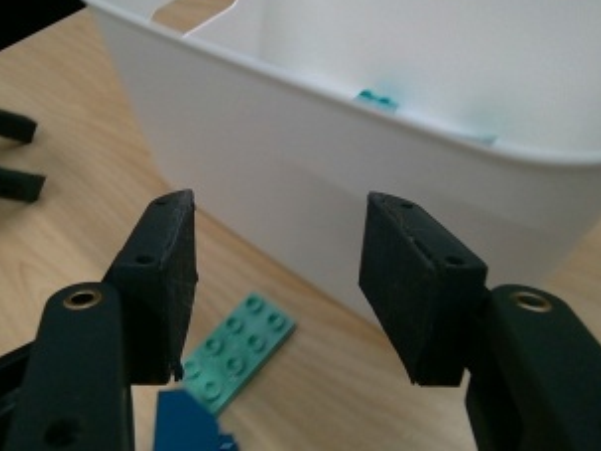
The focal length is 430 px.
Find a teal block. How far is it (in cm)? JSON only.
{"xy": [244, 340], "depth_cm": 23.0}
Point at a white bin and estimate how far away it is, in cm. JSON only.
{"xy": [512, 58], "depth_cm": 25.7}
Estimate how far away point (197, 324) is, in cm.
25.2
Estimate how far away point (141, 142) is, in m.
0.368
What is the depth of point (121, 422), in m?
0.047
